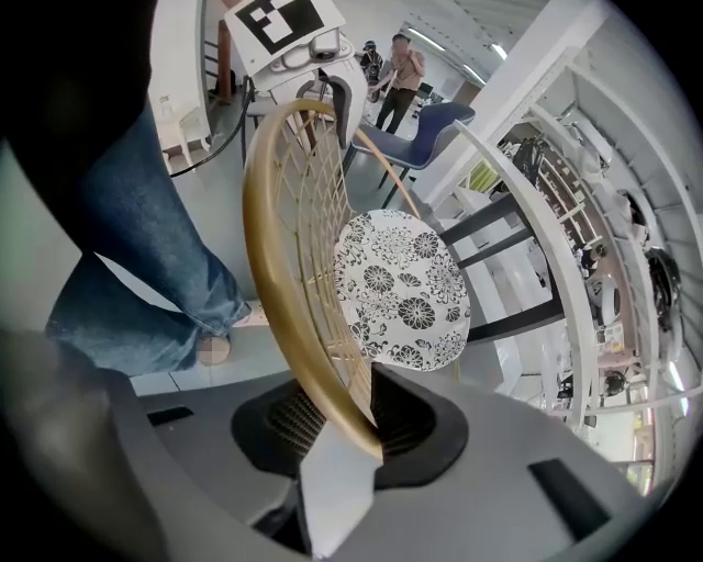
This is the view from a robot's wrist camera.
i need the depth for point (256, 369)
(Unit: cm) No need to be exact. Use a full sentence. Point (256, 369) appears at a camera distance of 58 cm.
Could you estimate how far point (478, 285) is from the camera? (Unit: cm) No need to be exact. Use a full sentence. In this image, the depth of point (478, 285) is roughly 111 cm.
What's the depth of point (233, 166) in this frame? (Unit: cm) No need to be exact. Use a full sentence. From the viewpoint of this photo, point (233, 166) is 86 cm away.
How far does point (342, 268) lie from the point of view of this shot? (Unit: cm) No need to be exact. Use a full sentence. Measured from the camera, point (342, 268) is 28 cm away.
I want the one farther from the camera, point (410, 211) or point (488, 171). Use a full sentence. For point (410, 211) versus point (488, 171), the deeper object is point (488, 171).
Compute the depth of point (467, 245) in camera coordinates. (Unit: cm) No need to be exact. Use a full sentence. The depth of point (467, 245) is 133 cm.
